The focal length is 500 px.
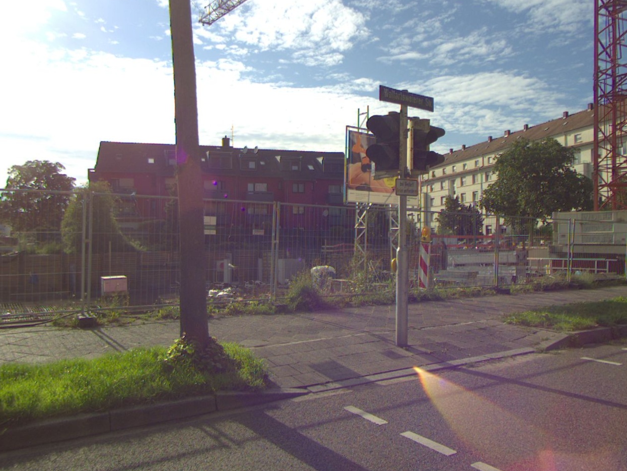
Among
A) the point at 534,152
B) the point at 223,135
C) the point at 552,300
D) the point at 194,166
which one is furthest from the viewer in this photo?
the point at 223,135

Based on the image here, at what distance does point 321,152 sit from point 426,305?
63.3 metres

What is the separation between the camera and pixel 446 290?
495 inches

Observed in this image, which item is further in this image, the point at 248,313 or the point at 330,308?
the point at 330,308

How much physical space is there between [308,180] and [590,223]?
4280 cm

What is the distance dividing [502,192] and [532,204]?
145 inches

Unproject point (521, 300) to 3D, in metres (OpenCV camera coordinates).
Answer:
(4.47, 1.36, 11.17)

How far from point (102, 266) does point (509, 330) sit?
37.9 m

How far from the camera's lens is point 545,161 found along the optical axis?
43.5m

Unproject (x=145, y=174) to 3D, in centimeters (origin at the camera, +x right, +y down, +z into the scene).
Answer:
(-2048, -714, 5888)

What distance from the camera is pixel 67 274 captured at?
3836 centimetres

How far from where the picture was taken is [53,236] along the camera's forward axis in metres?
45.2

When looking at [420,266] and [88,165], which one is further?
[88,165]

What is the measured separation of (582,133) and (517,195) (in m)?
31.6

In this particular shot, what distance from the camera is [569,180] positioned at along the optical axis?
145 feet

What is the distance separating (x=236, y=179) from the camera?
63.4 m

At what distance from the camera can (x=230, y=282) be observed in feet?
126

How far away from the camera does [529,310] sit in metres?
9.16

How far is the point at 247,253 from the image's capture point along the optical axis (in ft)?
157

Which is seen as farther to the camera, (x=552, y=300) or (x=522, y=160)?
(x=522, y=160)

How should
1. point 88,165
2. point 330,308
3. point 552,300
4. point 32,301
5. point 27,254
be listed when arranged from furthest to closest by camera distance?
point 88,165, point 27,254, point 32,301, point 552,300, point 330,308

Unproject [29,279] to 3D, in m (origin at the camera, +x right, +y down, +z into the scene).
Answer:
(-21.96, 3.27, 36.74)

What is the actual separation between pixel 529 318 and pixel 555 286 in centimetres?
669
